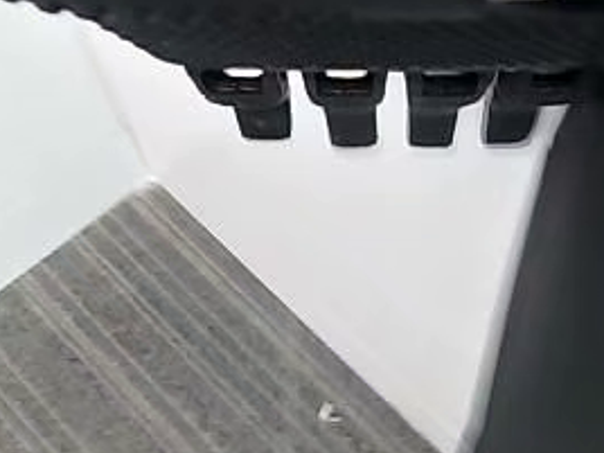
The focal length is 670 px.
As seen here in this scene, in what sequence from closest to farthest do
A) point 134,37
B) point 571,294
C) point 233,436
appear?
point 571,294 < point 134,37 < point 233,436

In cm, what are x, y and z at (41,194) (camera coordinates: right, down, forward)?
(-22.7, -2.7, 62.3)

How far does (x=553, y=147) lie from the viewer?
0.188 feet

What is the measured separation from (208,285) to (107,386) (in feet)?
0.426

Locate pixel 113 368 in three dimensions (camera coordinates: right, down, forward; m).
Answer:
(-0.173, 0.132, 0.641)

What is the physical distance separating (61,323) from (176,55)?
2.068 feet

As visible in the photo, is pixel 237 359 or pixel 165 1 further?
pixel 237 359

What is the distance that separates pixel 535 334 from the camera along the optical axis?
0.188 ft

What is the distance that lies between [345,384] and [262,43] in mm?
579

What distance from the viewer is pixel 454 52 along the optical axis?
0.220 ft

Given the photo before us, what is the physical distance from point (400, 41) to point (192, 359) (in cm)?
60.3

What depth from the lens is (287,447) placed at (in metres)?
0.603

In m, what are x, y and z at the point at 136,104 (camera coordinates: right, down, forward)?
(-0.130, -0.097, 0.559)

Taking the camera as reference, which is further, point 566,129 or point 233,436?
point 233,436

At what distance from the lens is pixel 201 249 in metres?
0.687

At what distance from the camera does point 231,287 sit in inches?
26.35

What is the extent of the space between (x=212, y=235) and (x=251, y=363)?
140 millimetres

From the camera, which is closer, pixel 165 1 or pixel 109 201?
pixel 165 1

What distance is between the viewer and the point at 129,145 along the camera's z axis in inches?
25.94

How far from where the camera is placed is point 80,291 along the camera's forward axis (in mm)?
674

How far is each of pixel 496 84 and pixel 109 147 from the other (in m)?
0.585

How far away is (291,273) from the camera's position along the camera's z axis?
1.830 ft

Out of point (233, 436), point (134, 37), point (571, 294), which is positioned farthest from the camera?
point (233, 436)
